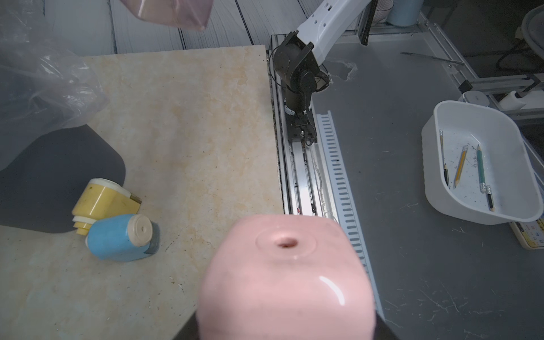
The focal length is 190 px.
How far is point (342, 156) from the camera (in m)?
0.432
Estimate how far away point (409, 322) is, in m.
0.300
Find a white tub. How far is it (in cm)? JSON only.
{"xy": [471, 124], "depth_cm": 43.6}
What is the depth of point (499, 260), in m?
0.339
